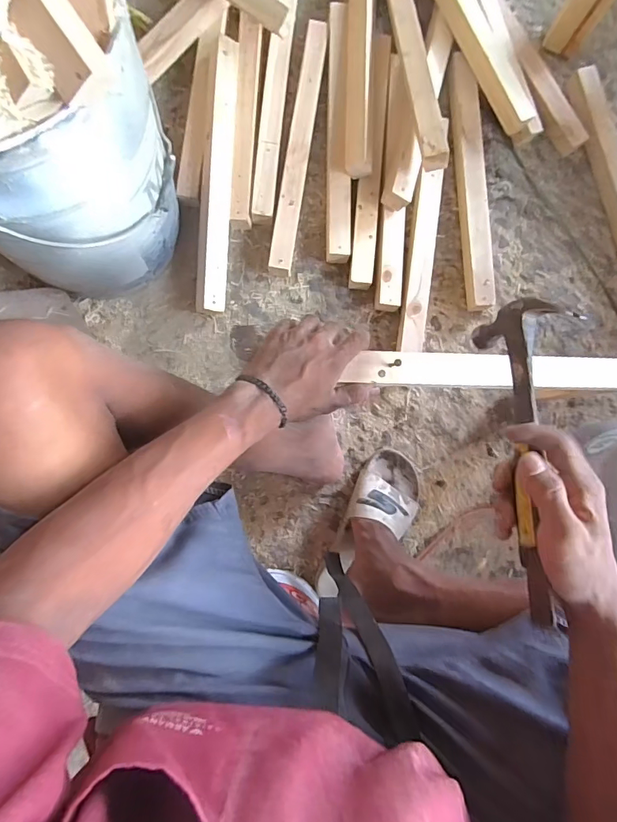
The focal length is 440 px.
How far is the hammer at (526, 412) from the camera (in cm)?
36.1
